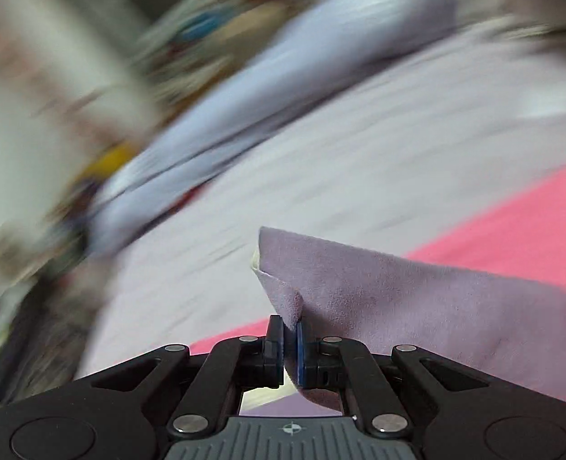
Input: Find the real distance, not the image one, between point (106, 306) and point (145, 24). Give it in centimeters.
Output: 262.7
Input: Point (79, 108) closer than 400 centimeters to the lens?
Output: yes
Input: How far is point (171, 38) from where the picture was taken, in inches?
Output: 96.3
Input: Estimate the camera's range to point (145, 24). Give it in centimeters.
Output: 235.7
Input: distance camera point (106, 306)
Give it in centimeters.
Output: 78.8
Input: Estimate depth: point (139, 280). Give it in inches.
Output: 29.3
